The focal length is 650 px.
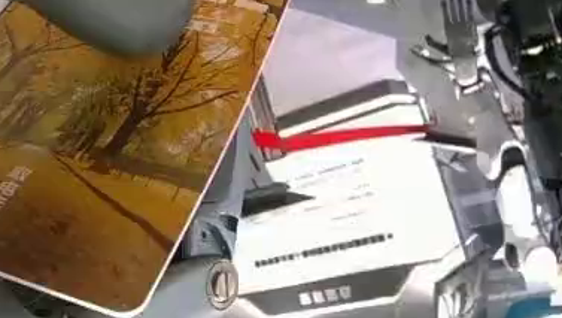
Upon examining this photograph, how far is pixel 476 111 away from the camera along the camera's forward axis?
6.462ft

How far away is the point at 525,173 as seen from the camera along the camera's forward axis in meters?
1.907

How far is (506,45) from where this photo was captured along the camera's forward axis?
6.599 ft

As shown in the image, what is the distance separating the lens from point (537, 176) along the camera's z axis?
1956 mm

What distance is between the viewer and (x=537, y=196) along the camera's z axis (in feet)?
6.347

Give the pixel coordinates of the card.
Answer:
(67,154)

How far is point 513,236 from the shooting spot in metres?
1.911

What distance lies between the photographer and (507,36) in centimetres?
201.3

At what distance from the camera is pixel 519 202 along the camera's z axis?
190.6cm
